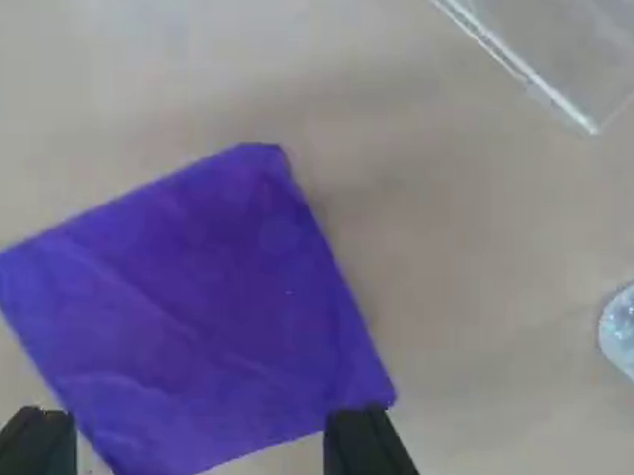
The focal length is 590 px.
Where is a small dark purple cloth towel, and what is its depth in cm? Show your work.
Position in the image: (184, 312)
Opposite edges: (55, 390), (336, 264)
Apparent size = sqrt((336 - 55)^2 + (390 - 264)^2) = 308 px
Actual size ≈ 28.7 cm
Depth = focal length * actual size / apparent size = 590 * 28.7 / 308 = 55.0 cm
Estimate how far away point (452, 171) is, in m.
0.472
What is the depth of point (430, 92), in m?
0.450
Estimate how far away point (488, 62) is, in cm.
44.1
